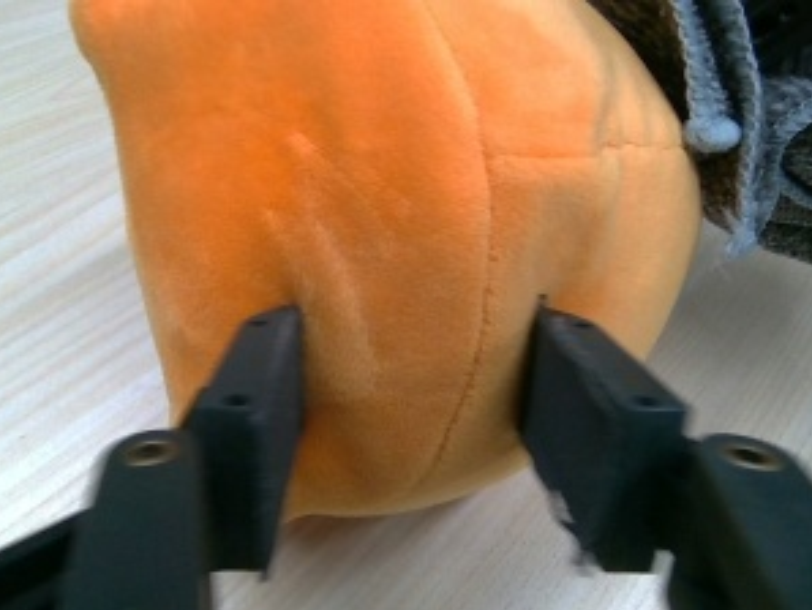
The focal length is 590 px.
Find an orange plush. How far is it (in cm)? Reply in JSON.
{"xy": [407, 162], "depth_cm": 8.3}
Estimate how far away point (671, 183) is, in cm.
10.0
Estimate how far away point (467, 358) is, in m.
0.090
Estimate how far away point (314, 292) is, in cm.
9.2
